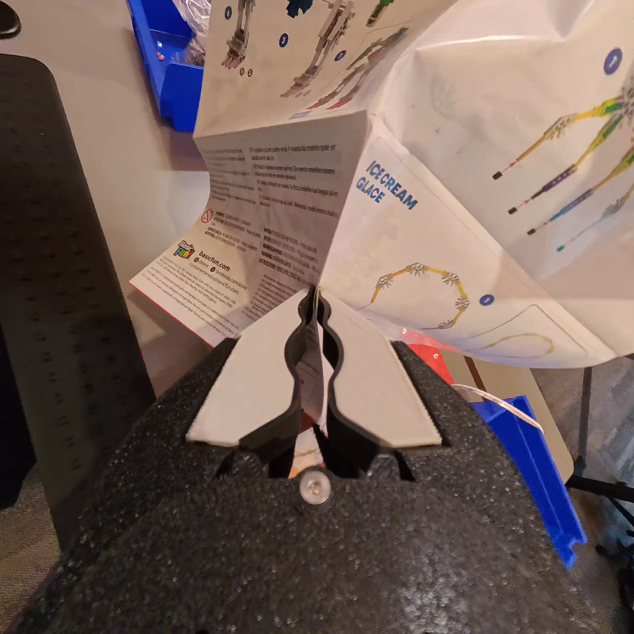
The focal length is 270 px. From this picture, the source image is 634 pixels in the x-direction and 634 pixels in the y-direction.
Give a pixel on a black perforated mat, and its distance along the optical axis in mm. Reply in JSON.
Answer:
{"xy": [51, 274], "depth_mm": 278}

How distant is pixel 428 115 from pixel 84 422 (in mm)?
361

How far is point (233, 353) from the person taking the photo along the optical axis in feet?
0.29

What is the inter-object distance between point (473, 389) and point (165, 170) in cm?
55.7

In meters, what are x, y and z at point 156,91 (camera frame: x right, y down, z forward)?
(-0.214, -0.298, 0.353)

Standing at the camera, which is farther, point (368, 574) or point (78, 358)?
point (78, 358)

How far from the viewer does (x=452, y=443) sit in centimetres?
6.4

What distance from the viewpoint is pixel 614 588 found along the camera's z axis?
182.9 cm

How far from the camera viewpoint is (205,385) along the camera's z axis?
77 millimetres

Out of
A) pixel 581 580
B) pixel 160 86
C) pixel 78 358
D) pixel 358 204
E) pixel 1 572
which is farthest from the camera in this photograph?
pixel 581 580

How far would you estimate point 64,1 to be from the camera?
37.7 centimetres

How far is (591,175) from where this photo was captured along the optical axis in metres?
0.11

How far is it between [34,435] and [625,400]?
13.385 feet

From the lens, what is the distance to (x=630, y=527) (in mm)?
2050

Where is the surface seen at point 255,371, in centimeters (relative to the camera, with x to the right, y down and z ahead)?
(-1.9, 1.7, 8.2)

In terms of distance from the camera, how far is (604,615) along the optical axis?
1.74 metres

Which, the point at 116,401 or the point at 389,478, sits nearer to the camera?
the point at 389,478

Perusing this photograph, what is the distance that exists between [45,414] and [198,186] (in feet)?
1.07
